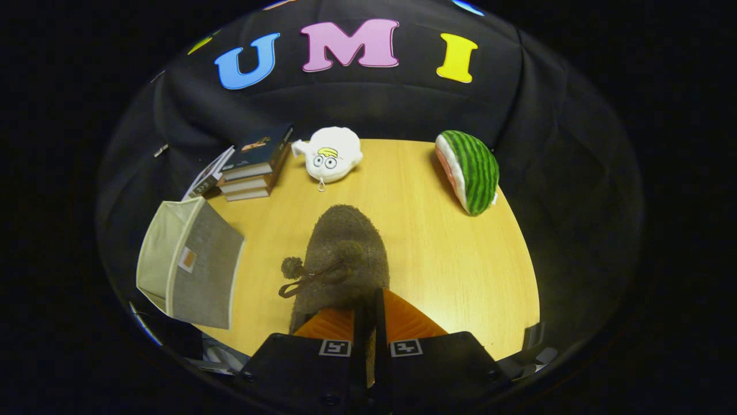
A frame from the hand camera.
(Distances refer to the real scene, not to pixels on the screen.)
How distant is the point at [403, 257] from the point at [246, 173]?
I'd say 0.448 meters.
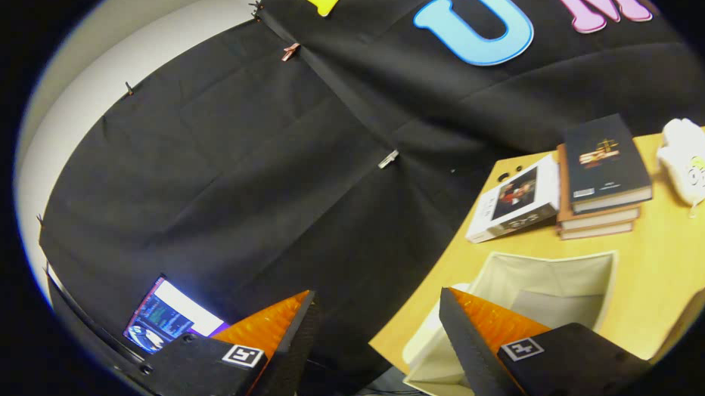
How distant is the point at [464, 188] from the point at [377, 276]?
I'd say 0.580 meters.
